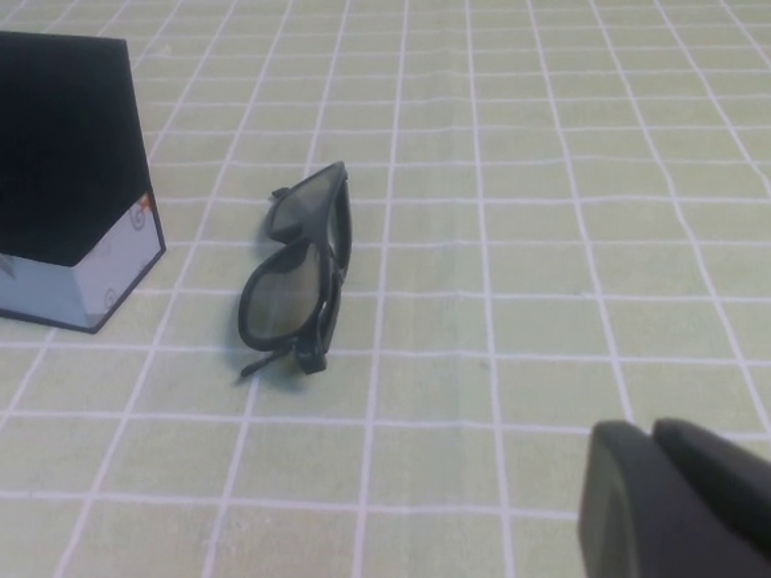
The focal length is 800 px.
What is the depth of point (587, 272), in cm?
38.4
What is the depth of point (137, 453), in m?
0.307
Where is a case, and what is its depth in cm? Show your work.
Pixel: (32, 173)
Edges: (42, 35), (42, 322)
Size in the image = 322 - 35 = 287 px
True size ~ 12.5 cm
Distance from the camera = focal length * true size / size in the image = 800 * 12.5 / 287 = 34.8 cm
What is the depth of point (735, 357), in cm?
33.8
